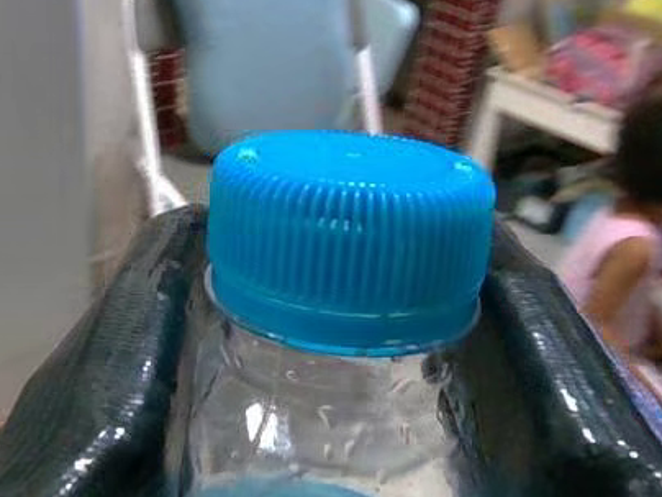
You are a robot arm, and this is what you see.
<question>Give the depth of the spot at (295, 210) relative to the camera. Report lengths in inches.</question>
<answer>Approximately 2.5 inches.</answer>
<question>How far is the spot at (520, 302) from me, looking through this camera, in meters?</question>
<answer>It's 0.074 meters away.</answer>
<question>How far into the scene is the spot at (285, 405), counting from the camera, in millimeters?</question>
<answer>Approximately 77 millimeters.</answer>
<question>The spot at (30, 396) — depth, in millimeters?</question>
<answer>That's 60 millimeters.</answer>
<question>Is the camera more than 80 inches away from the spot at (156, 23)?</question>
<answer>No.</answer>
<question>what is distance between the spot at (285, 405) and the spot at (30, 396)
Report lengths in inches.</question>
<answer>The distance is about 1.1 inches.</answer>
